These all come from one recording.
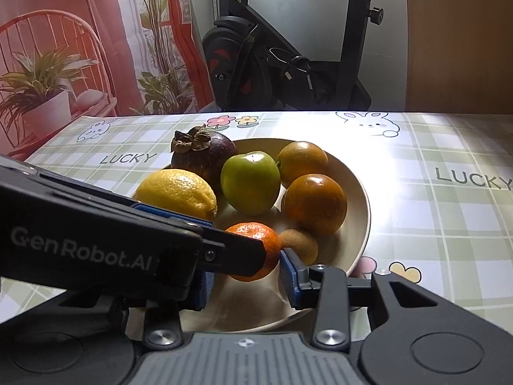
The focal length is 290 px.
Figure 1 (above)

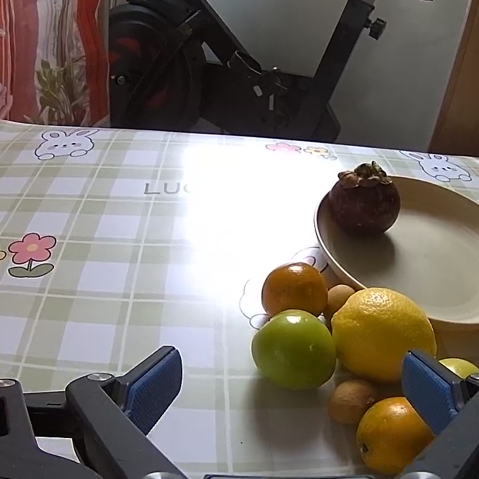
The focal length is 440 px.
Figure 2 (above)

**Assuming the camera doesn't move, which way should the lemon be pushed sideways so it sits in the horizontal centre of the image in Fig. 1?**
right

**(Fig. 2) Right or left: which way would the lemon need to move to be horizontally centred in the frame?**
left

